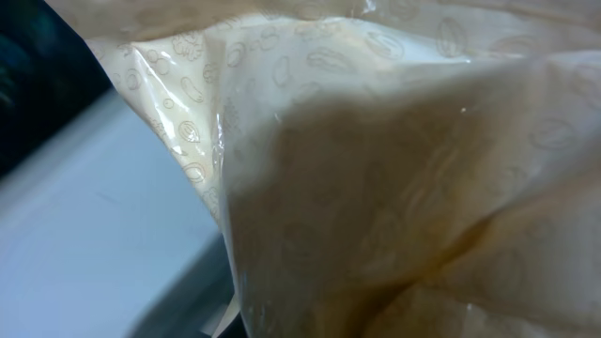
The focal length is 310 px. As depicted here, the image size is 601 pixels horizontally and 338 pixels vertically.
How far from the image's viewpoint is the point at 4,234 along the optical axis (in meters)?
0.333
